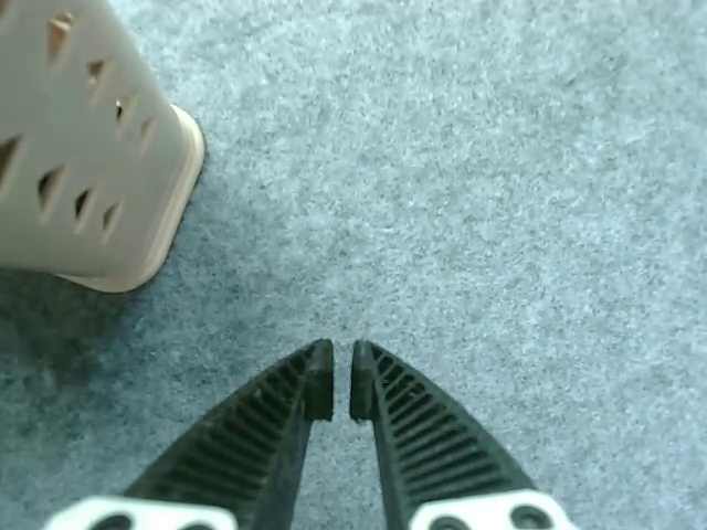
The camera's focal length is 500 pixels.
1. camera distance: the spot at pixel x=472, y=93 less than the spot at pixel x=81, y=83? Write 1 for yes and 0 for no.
0
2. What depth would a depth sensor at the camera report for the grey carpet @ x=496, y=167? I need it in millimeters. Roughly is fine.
199mm
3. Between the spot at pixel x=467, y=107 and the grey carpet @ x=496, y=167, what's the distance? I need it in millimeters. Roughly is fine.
27mm
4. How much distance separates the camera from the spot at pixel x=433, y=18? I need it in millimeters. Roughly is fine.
204mm
